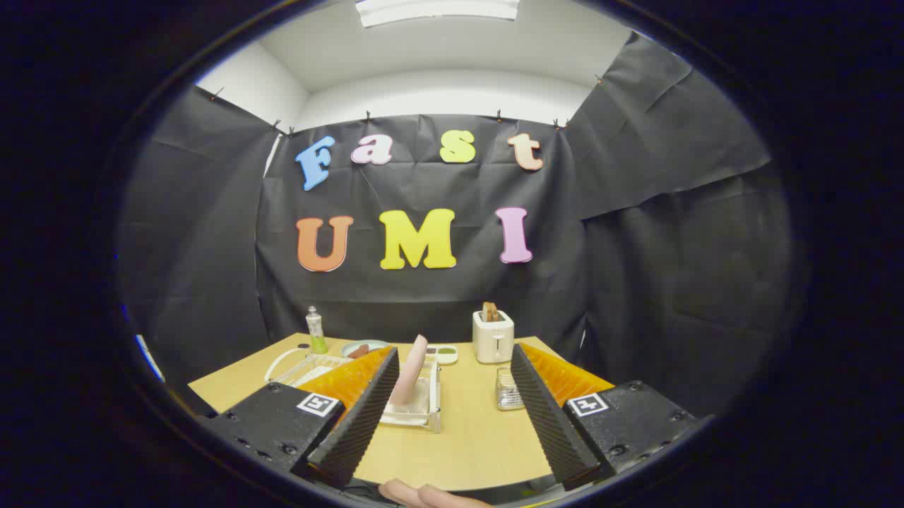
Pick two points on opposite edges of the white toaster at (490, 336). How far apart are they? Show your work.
Actual span: about 13.2 cm
Endpoints: (472, 336), (513, 336)
Apparent span = 513 - 472 = 41 px
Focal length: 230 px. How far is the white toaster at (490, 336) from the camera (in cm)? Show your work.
Depth = focal length * actual span / apparent span = 230 * 13.2 / 41 = 74.0 cm
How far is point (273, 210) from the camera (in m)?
0.88
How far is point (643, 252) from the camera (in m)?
0.66
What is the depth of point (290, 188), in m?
0.91
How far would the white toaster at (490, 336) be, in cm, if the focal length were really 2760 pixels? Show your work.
Depth = focal length * actual span / apparent span = 2760 * 13.2 / 41 = 888.6 cm
